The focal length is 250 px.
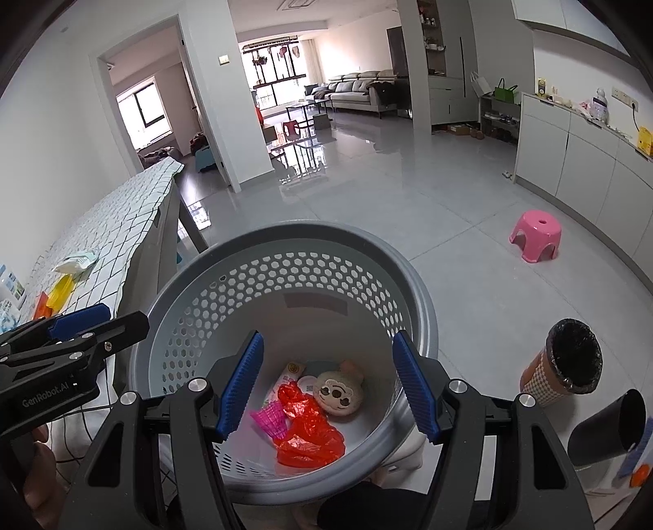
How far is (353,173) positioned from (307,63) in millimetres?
5541

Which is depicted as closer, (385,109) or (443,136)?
(443,136)

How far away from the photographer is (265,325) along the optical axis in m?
0.343

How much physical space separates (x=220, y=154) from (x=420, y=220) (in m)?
1.779

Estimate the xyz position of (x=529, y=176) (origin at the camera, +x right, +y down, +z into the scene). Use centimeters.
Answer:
(163.3, -82.7, 141.0)

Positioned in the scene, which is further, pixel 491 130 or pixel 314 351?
pixel 491 130

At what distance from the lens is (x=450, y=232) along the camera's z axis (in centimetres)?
129.6

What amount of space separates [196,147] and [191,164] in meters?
0.823

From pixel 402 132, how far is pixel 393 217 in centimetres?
212.9

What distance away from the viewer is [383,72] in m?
3.338

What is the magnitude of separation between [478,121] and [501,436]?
13.993 ft

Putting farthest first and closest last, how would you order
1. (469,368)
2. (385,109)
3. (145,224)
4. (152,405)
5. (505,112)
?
(385,109) → (505,112) → (469,368) → (145,224) → (152,405)

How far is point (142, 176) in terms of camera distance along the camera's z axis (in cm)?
72.6

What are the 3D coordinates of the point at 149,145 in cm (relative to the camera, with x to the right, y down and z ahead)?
(-396.2, -295.2, 393.6)

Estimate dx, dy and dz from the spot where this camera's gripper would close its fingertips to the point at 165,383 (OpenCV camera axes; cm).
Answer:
(-15.7, 6.4, 5.9)

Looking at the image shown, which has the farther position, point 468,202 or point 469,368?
point 468,202

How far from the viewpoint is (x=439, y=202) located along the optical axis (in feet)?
5.001

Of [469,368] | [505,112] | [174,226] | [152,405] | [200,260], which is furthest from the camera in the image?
[505,112]

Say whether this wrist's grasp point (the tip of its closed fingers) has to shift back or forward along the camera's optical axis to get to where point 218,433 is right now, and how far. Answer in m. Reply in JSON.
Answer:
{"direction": "back", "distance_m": 0.071}

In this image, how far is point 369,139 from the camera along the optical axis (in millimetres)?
2713

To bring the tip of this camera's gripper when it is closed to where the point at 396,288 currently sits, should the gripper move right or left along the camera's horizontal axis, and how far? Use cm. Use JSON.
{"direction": "right", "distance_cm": 5.6}

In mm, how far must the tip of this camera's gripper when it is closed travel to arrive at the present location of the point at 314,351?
274

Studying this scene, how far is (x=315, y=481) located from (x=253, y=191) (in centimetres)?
233.1

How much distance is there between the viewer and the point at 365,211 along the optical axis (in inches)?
61.80

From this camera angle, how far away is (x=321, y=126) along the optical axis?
3.504m

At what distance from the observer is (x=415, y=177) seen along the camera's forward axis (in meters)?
1.814

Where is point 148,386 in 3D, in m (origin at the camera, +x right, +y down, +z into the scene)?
(-0.154, 0.093, 0.160)
